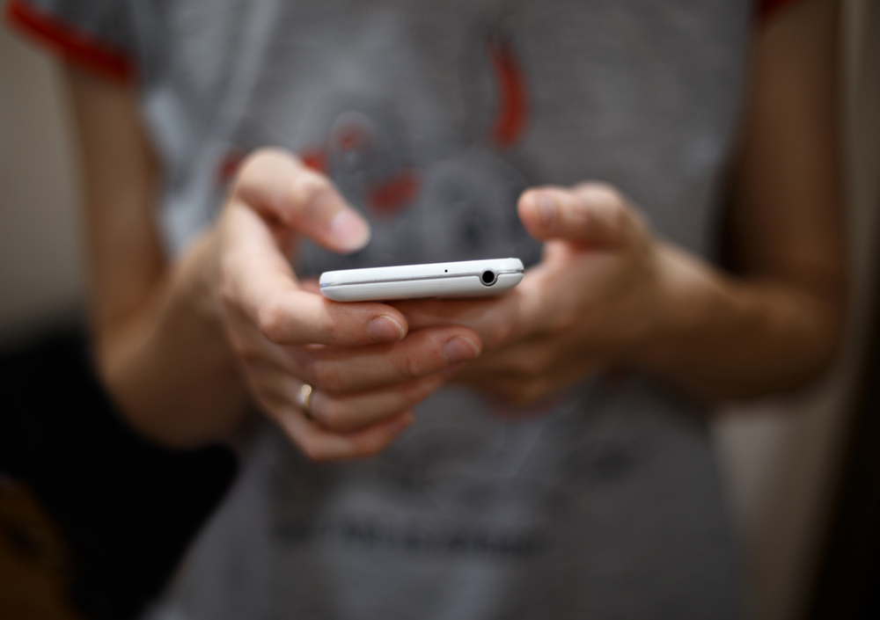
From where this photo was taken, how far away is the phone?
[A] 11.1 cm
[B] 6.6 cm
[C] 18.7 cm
[C]

